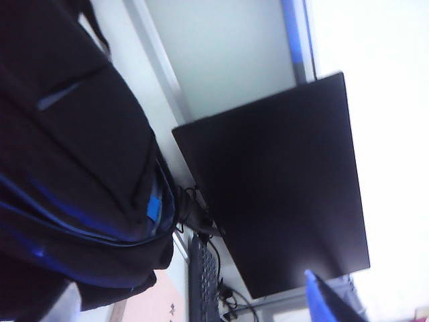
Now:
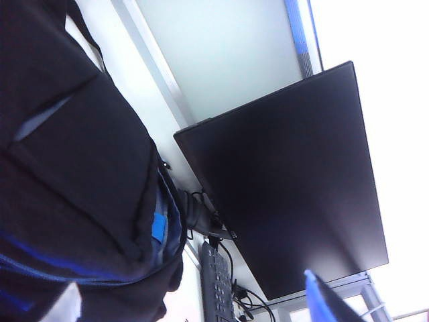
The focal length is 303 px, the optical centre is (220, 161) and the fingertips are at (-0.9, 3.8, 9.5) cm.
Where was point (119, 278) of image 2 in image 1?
[119, 235]
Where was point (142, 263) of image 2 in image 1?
[140, 225]
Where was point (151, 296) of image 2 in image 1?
[143, 262]
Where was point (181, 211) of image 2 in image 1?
[176, 196]
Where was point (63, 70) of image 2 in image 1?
[77, 56]
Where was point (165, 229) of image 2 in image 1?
[159, 210]
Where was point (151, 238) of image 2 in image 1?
[146, 215]
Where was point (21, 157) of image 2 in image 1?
[43, 122]
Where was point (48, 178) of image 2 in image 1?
[65, 142]
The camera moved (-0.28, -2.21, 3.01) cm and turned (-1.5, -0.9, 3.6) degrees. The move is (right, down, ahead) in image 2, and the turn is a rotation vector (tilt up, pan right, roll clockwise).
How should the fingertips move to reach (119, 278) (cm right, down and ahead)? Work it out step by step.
Same point in image 1: (119, 235)
Lens distortion: small
Corrected for the turn = (119, 235) rotated by (1.5, 0.9, -3.6) degrees = (129, 232)
Shift in y = 232 − 278 = -46 px
Pixels from centre = 232 − 161 = 71 px
Depth = (focal length × move down − pixels from centre × move ahead) ÷ shift = (303 × (-2.21) − 71 × 3.01) ÷ (-46) = (-669.63 − 213.71) ÷ (-46) = -883.34 ÷ (-46) = 19.2 cm
Right of the camera ≈ -6.3 cm
Down from the camera ≈ 7.3 cm
From the fingertips = (right, down, depth) − fingertips = (-6.3, 7.3, 19.2) − (-0.9, 3.8, 9.5) = (-5.4, 3.5, 9.7) cm
Between the fingers? no
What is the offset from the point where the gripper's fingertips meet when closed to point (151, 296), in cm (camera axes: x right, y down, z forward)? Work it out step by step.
Same point in image 1: (143, 262)
Lens distortion: small
Corrected for the turn = (143, 262) rotated by (1.5, 0.9, -3.6) degrees = (155, 257)
Shift in y = 257 − 296 = -39 px
Pixels from centre = 257 − 161 = 96 px
Depth = (focal length × move down − pixels from centre × move ahead) ÷ shift = (303 × (-2.21) − 96 × 3.01) ÷ (-39) = (-669.63 − 288.96) ÷ (-39) = -958.59 ÷ (-39) = 24.6 cm
Right of the camera = (x − centre x) × depth ÷ focal length = (151 − 220) × 24.6 ÷ 303 = -5.6 cm
Down from the camera = (y − centre y) × depth ÷ focal length = (296 − 161) × 24.6 ÷ 303 = 11.0 cm
From the fingertips = (right, down, depth) − fingertips = (-5.6, 11.0, 24.6) − (-0.9, 3.8, 9.5) = (-4.7, 7.2, 15.1) cm
Between the fingers? no
